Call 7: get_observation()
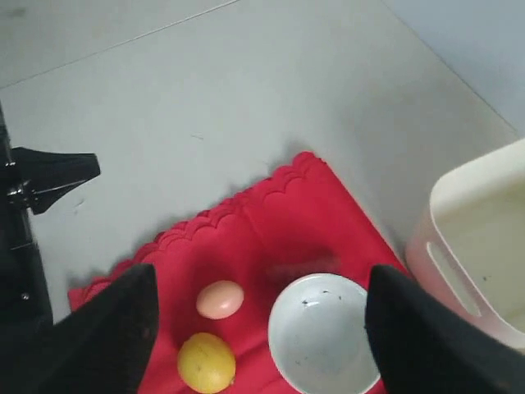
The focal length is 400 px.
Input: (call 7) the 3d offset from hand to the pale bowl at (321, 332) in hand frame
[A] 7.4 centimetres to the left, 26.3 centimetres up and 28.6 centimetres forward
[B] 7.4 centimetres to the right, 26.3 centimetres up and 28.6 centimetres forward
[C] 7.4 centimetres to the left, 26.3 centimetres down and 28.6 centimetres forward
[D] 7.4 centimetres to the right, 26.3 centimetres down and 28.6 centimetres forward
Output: D
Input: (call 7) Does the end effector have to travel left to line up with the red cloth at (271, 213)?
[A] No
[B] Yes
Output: A
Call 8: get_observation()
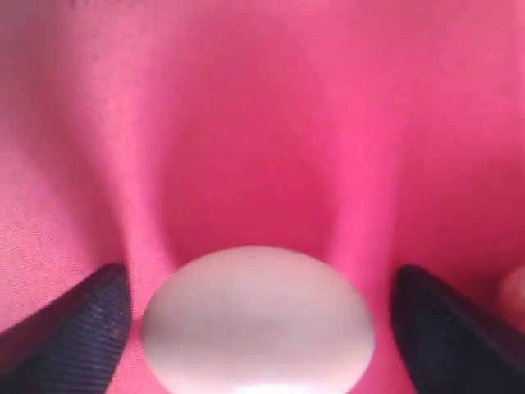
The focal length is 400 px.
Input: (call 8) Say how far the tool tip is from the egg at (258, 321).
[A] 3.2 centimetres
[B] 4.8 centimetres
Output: A
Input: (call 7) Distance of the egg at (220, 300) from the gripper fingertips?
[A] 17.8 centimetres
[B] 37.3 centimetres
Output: B
